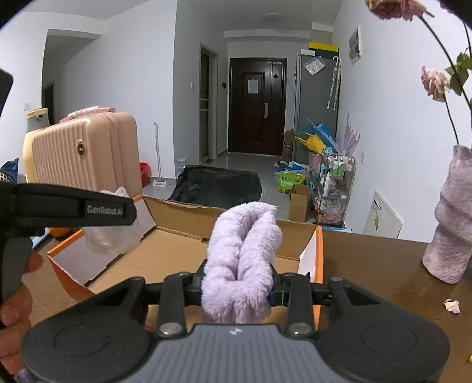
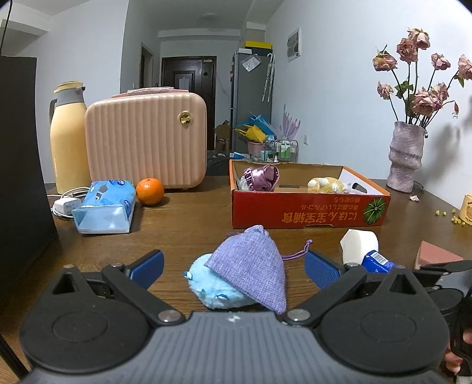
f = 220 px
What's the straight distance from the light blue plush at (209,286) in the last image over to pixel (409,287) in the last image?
174 millimeters
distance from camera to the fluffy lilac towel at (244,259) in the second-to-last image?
111 millimeters
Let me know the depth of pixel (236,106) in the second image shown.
2882 millimeters
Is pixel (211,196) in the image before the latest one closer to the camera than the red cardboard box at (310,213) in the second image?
nope
